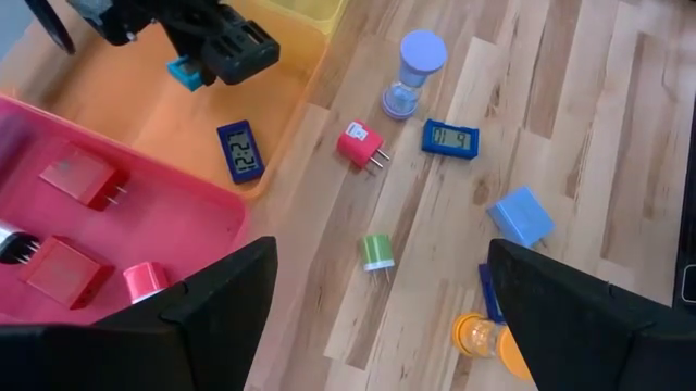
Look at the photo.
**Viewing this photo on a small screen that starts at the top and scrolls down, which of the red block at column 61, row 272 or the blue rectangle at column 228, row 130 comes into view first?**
the blue rectangle

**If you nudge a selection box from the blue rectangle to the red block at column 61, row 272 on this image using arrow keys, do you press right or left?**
left

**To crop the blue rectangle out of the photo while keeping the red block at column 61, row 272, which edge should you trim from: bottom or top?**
top

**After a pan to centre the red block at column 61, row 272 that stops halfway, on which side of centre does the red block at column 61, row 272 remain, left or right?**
left

